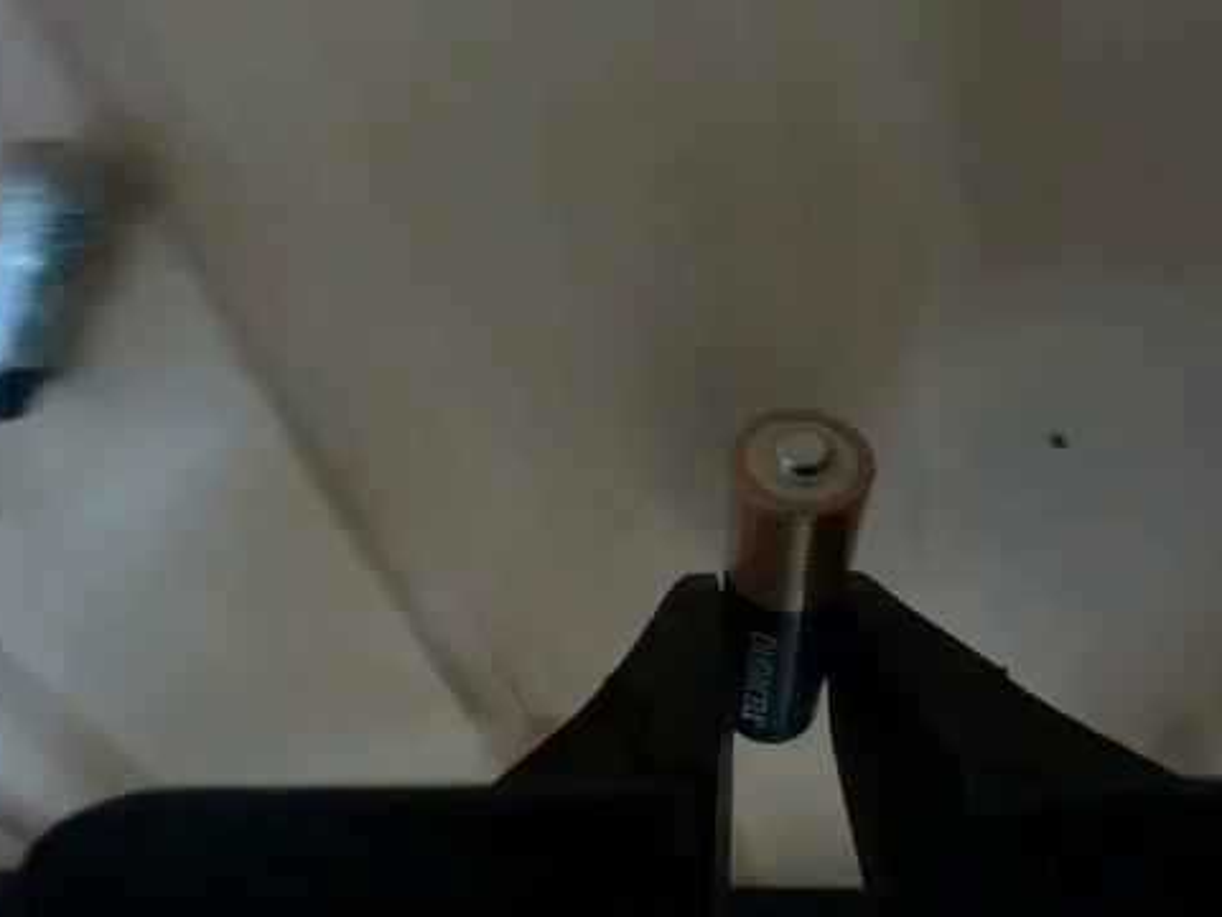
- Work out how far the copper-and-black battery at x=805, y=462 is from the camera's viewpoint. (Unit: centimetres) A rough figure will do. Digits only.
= 8
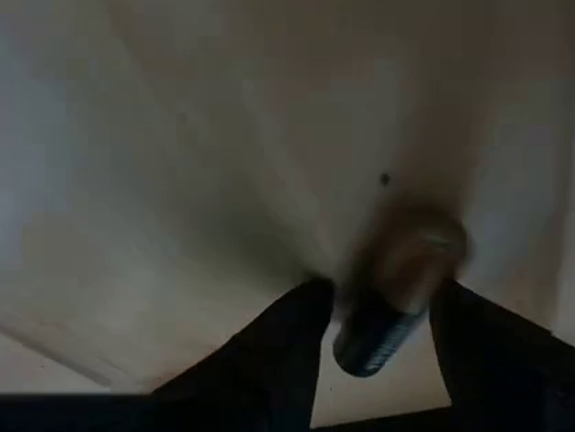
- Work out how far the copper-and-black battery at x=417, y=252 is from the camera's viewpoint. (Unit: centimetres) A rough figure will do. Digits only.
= 9
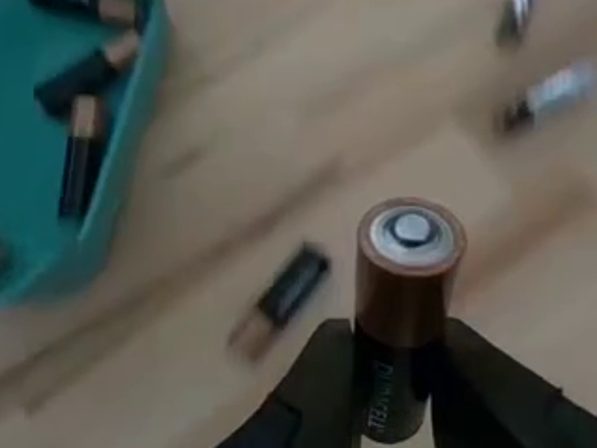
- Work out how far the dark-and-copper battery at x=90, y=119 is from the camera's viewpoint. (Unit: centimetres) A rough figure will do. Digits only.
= 24
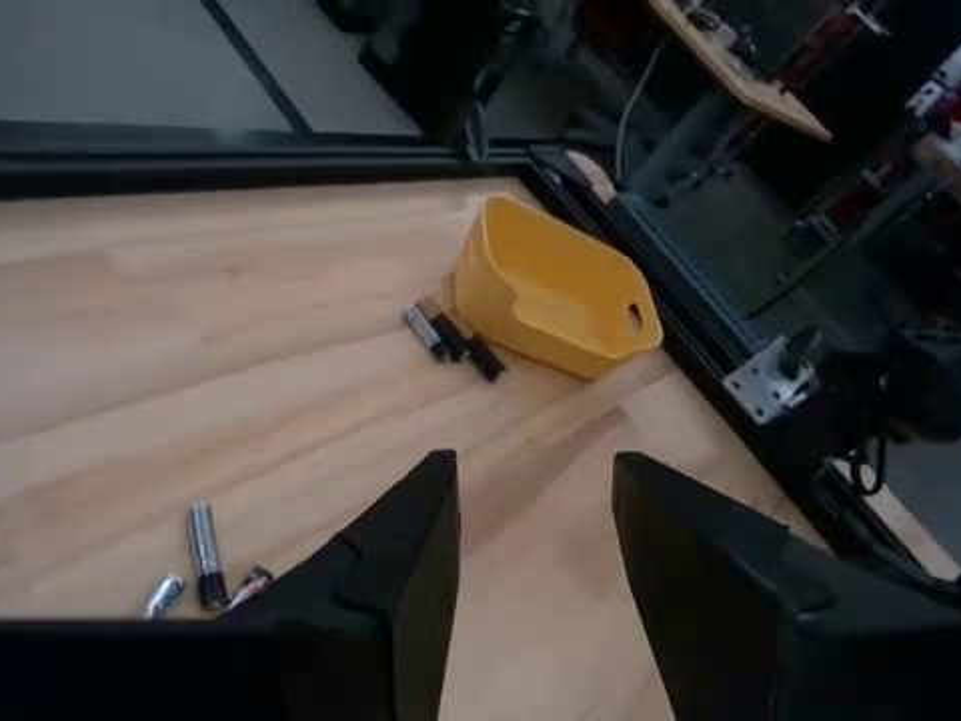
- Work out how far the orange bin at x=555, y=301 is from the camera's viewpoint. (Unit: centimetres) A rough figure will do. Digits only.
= 53
